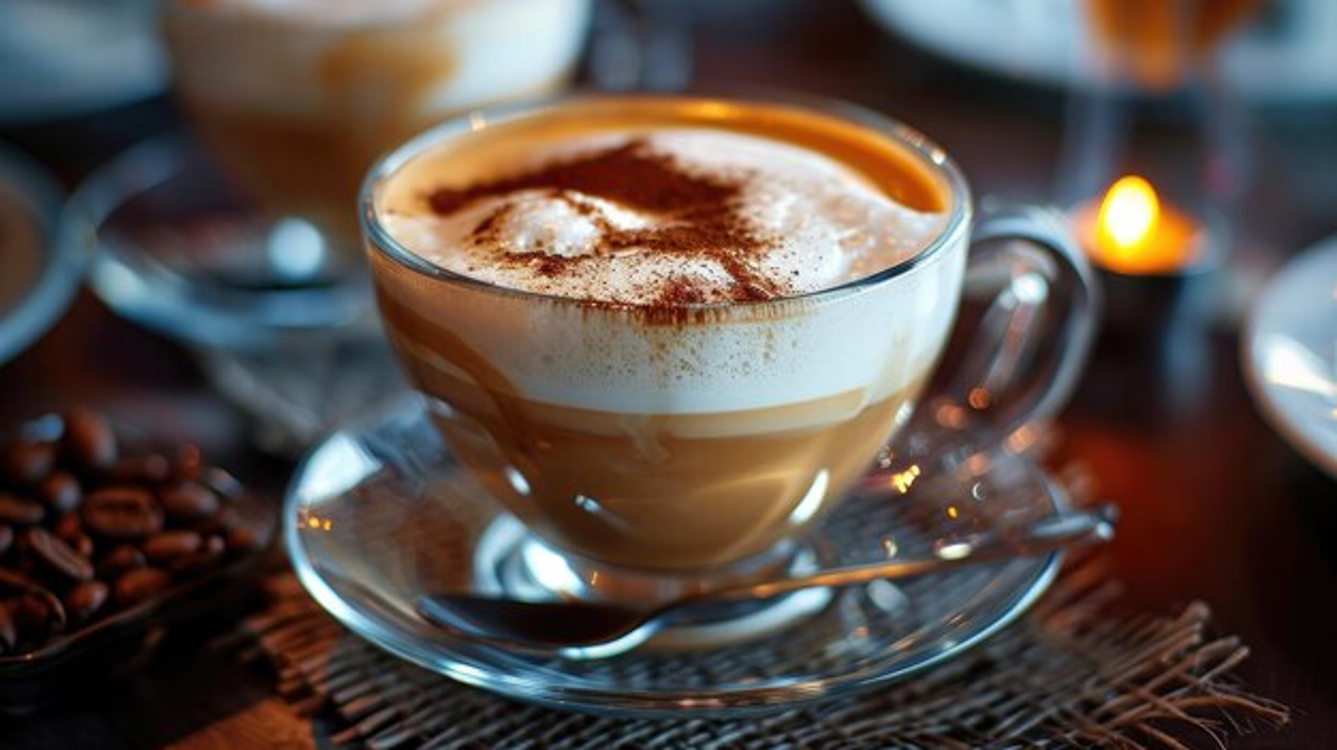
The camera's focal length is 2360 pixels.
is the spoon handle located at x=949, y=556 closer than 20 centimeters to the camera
No

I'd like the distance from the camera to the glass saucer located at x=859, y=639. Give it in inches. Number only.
16.3

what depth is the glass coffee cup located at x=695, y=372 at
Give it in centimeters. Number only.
38.1

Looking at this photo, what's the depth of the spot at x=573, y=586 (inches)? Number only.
16.9

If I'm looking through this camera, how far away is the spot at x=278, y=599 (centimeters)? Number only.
42.7

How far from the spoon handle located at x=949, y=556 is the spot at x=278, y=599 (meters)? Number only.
0.121

